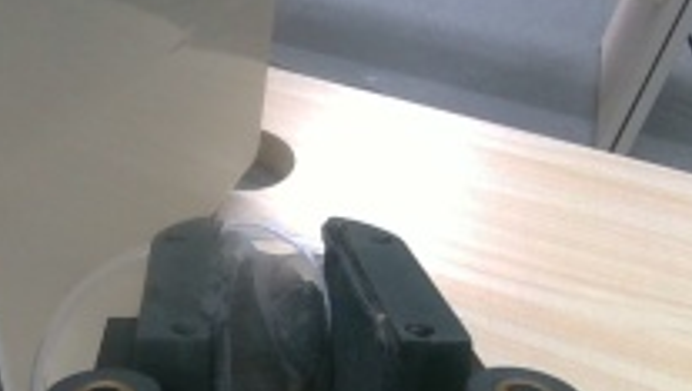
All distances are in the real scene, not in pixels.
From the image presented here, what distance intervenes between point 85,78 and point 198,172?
3.53 inches

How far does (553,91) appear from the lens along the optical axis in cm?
170.2

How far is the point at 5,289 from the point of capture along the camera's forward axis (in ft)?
0.449

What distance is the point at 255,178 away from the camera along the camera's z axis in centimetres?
30.9

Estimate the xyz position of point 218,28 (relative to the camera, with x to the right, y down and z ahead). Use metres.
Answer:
(-0.037, -0.048, 0.208)

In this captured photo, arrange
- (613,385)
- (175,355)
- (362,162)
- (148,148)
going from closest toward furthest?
1. (175,355)
2. (148,148)
3. (613,385)
4. (362,162)

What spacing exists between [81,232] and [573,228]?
0.715ft

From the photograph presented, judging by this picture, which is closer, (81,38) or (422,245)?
(81,38)

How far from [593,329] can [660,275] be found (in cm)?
4.7

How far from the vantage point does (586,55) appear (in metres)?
1.860

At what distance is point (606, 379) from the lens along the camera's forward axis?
0.841 feet

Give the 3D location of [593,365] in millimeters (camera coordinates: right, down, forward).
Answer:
(80, 57, 260)

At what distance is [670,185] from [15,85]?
30.8 cm

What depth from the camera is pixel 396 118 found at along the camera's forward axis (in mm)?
366

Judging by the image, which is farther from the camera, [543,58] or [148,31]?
[543,58]

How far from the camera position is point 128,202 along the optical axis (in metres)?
0.183

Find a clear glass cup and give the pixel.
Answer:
(81,329)

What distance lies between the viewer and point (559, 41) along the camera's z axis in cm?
190.6
